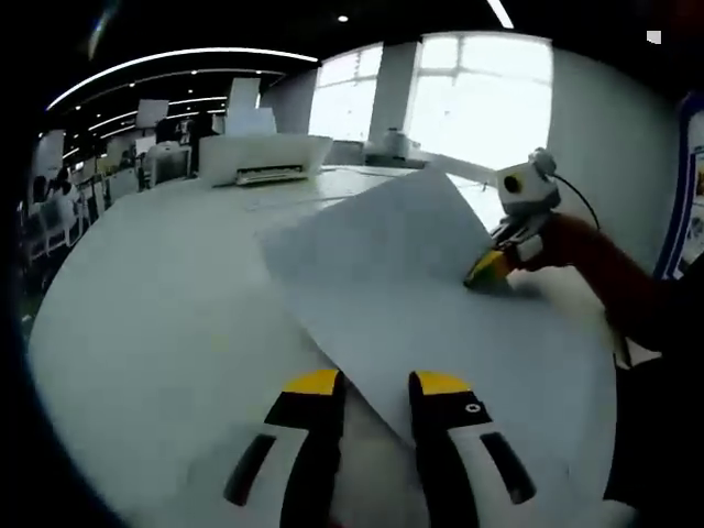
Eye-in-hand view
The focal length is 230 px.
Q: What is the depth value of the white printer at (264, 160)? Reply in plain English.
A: In this image, the depth of the white printer at (264, 160) is roughly 63.1 cm.
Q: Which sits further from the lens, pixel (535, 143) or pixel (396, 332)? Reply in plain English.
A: Comparing pixel (396, 332) with pixel (535, 143), the object at greater depth is pixel (535, 143).
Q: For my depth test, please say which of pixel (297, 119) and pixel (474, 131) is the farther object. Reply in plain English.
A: Depth comparison of pixel (297, 119) and pixel (474, 131): the farther is pixel (297, 119).
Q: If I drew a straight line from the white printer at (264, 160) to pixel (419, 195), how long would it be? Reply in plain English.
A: Measured point to point, the white printer at (264, 160) and pixel (419, 195) are 63.4 cm apart.
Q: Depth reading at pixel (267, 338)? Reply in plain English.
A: Relative to the camera, pixel (267, 338) sits at a depth of 14.6 cm.
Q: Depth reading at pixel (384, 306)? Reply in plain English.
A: The camera's distance to pixel (384, 306) comes out to 18.2 cm.
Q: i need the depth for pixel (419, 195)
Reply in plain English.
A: Pixel (419, 195) is at a depth of 20.7 cm.
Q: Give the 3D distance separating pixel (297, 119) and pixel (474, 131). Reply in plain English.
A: distance from pixel (297, 119) to pixel (474, 131) is roughly 390.7 cm
